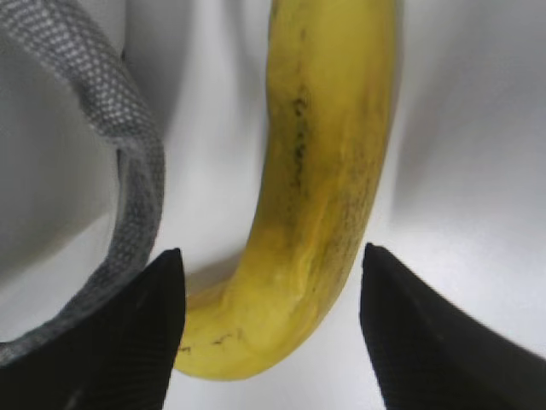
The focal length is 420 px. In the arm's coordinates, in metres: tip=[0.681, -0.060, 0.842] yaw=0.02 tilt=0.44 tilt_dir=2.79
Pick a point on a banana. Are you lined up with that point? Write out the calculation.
Banana: at (333, 129)
Spot straight below the gripper: (282, 263)
Error right in the image ≈ 0.014 m
Error up in the image ≈ 0.042 m
Image right, in the arm's axes = (cos(yaw), sin(yaw)) = (cos(0.02), sin(0.02)) = (1.000, 0.020)
Image up, in the arm's axes = (-sin(yaw), cos(yaw)) = (-0.020, 1.000)
Move = error right * image right + error up * image up = 0.014 * (1.000, 0.020) + 0.042 * (-0.020, 1.000) = (0.013, 0.042) m
New position = tip + move = (0.681, -0.060) + (0.013, 0.042) = (0.694, -0.018) m
Length of the move = sqrt(0.013^2 + 0.042^2) = 0.044 m
Lined up (within 0.02 m)? 0.044 >= 0.02, so no
